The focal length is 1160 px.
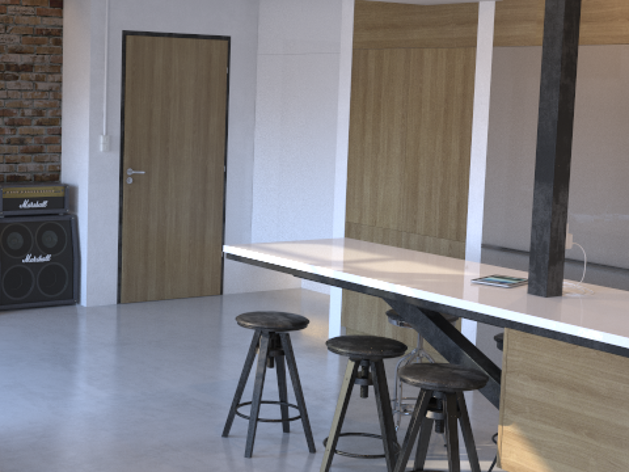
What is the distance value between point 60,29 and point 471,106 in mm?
3581

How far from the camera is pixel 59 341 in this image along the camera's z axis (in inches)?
301

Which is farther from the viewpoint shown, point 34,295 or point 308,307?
point 308,307

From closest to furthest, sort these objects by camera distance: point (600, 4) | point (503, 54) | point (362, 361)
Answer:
point (362, 361) → point (600, 4) → point (503, 54)

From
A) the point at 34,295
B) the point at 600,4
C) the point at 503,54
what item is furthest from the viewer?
the point at 34,295

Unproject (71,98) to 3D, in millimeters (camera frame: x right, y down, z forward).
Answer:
(-1888, -1067, 8895)

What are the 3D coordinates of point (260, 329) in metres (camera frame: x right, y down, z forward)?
(-0.26, 0.44, 5.44)

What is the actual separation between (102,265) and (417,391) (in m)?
3.11

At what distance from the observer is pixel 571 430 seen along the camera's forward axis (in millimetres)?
4321

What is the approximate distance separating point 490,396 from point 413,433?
59cm

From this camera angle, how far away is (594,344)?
166 inches

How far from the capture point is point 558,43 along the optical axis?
4719 millimetres

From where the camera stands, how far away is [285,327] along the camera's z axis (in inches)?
214

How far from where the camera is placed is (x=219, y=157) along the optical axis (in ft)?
31.0

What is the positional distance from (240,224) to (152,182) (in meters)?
0.95

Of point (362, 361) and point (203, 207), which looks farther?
point (203, 207)

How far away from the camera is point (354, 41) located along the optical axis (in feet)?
25.6

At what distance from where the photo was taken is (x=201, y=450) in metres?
5.51

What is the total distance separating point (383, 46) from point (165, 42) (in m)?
2.16

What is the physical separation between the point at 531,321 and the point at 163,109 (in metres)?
5.21

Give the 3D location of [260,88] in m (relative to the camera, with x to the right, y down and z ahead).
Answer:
(-0.45, -1.22, 9.57)

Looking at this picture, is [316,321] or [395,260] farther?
[316,321]

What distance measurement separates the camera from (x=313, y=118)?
29.7 ft
